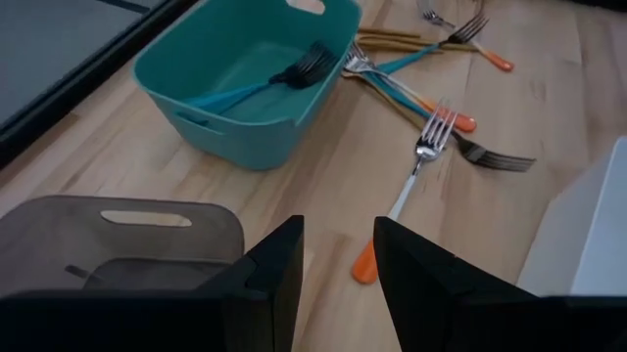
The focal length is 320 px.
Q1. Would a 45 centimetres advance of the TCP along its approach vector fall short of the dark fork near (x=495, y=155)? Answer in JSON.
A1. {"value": false}

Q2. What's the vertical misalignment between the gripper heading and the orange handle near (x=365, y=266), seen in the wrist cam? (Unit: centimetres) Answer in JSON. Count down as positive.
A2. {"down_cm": 10}

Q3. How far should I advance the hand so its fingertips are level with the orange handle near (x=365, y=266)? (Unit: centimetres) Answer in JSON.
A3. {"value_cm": 12}

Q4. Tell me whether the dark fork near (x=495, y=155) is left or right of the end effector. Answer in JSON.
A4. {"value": "right"}

